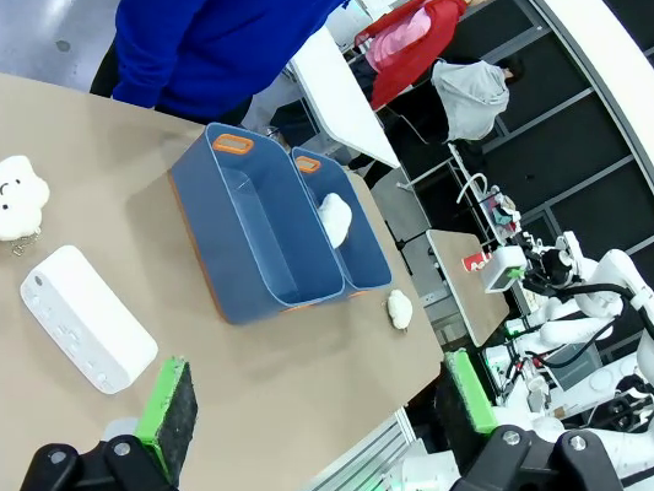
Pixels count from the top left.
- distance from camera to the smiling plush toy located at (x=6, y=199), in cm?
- Roughly 33.7 centimeters.
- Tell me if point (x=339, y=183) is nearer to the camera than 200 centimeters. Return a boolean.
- True
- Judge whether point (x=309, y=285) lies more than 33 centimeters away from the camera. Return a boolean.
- True
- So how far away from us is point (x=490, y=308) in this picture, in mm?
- Roughly 2417 millimeters.
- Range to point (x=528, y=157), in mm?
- Roughly 4440 millimeters.
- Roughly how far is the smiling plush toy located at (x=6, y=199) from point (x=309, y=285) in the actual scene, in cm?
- Roughly 47.6 centimeters.
